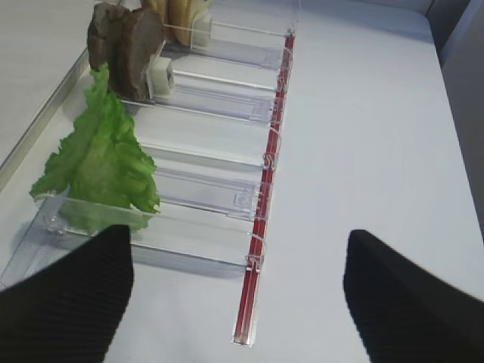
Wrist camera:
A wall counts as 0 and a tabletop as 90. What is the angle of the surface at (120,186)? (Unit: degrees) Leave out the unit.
24
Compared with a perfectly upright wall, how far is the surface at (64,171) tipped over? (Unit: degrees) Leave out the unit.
11
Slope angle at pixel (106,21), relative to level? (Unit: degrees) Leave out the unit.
43
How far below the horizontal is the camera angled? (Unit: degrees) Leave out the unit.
55
